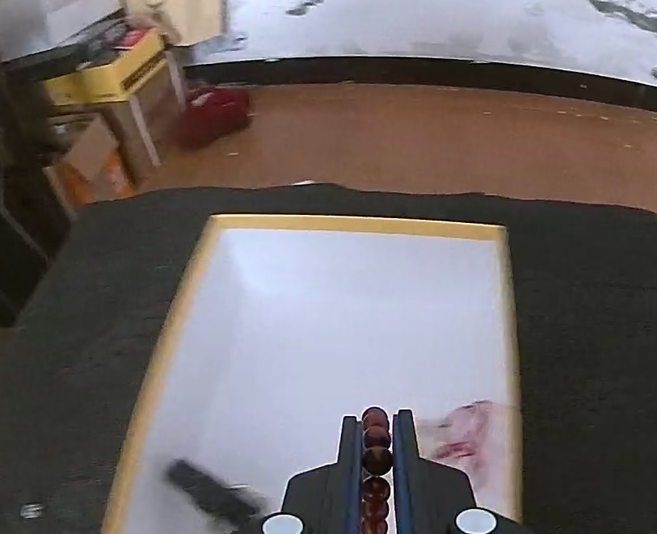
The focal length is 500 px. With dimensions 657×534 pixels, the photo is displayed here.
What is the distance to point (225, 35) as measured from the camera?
157.7cm

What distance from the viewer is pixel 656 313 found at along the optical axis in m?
0.430

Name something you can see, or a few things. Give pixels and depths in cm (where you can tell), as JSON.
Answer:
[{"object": "dark red bead bracelet", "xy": [376, 484]}, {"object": "dark mat", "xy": [650, 427], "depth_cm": 35.3}, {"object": "small silver ring", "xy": [31, 510]}]

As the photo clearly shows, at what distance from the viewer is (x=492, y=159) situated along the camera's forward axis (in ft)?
4.373

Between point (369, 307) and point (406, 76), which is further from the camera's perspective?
point (406, 76)

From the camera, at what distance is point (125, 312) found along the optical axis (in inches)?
19.62

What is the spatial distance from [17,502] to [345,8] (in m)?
1.556

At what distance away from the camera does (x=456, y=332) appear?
1.433ft

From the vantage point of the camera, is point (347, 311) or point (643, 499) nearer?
point (643, 499)

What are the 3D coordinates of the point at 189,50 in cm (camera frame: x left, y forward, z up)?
(51.1, 163.0, 78.6)

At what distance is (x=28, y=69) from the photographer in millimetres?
1001

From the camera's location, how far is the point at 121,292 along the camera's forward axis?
51.7 centimetres

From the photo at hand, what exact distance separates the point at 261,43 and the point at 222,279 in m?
1.403

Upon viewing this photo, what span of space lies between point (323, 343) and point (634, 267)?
34.8 centimetres

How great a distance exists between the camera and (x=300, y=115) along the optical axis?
1.548m

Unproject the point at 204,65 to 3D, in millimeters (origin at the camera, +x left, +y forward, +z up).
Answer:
(458, 1671, 736)

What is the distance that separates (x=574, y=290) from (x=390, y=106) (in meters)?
1.214

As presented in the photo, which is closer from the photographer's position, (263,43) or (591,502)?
(591,502)
